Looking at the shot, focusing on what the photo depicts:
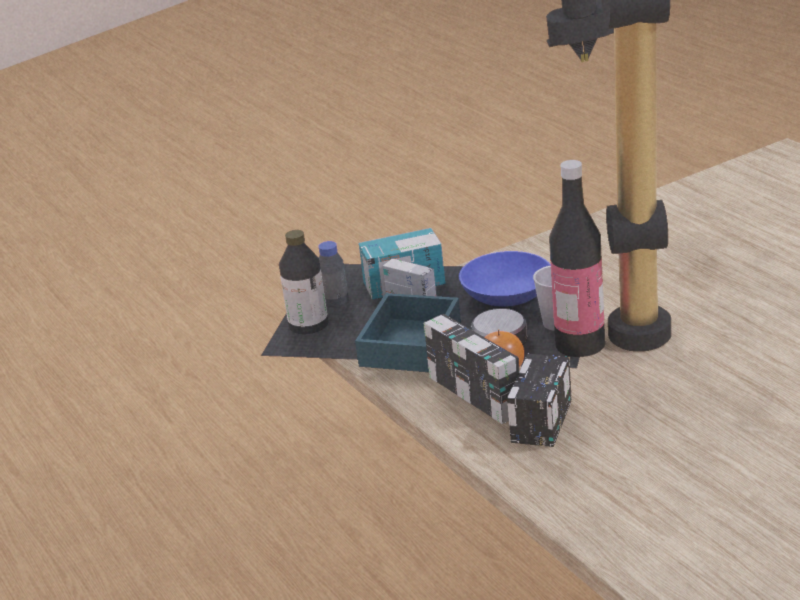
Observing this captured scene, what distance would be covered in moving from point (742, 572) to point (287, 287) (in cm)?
88.7

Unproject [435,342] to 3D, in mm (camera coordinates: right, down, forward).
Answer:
(52, 62, 2121)

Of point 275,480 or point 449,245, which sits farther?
point 449,245

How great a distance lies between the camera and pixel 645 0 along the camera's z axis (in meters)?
1.88

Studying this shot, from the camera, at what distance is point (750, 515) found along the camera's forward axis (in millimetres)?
1817

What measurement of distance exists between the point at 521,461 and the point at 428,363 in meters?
0.26

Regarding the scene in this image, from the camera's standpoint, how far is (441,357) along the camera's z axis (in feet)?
6.96

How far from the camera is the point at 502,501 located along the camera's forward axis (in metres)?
1.91

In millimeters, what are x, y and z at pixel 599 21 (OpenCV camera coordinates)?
(338, -472, 2452)

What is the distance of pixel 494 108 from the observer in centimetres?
467.8

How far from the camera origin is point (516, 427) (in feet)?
6.53

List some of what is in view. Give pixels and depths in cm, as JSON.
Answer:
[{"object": "tray", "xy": [401, 331], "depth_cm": 229.8}, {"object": "bottle", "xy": [576, 271], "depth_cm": 211.0}]

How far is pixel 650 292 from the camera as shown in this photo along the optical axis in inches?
84.69

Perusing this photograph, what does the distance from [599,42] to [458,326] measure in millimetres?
3211

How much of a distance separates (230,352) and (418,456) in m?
0.67

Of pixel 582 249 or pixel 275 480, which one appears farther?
pixel 275 480

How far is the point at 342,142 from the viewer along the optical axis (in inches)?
179.69
